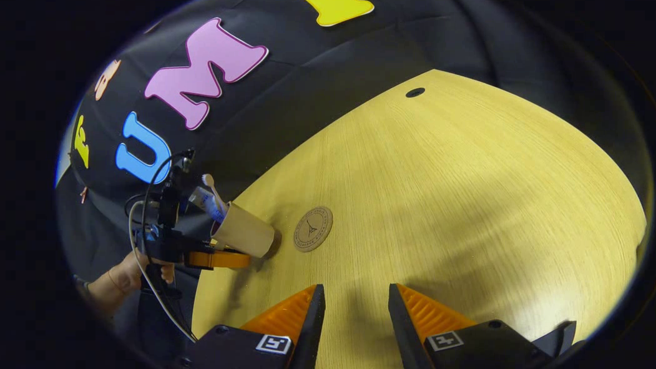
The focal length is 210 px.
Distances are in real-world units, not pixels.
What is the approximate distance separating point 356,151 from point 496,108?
0.979ft

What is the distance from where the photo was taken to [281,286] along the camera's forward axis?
29.3 cm

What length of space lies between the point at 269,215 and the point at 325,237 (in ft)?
0.815

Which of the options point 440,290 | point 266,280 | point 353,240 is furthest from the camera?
point 266,280

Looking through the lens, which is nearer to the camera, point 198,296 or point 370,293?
point 370,293

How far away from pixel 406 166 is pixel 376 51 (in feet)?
1.485

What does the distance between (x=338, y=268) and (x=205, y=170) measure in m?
0.702

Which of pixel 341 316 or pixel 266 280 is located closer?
pixel 341 316

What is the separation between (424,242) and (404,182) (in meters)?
0.110

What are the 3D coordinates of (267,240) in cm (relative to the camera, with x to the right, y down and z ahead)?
(-11.7, 11.7, 35.7)

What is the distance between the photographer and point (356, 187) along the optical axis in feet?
1.096

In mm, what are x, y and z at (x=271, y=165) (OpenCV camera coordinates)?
(-220, -87, 754)

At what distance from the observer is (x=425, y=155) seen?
0.273 metres

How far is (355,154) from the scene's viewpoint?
41.2 cm

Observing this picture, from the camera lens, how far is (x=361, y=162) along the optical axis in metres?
0.377

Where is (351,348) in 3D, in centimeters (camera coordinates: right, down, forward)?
(2.0, 20.2, 14.8)

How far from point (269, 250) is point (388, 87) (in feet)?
2.039

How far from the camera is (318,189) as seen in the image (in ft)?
1.369

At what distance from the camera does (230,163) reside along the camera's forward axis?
27.51 inches

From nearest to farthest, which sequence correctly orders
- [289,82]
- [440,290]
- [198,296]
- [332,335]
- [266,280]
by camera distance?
[440,290] < [332,335] < [266,280] < [289,82] < [198,296]

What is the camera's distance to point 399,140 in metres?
0.342

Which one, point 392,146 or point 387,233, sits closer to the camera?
point 387,233

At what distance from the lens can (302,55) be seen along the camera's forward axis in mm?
450
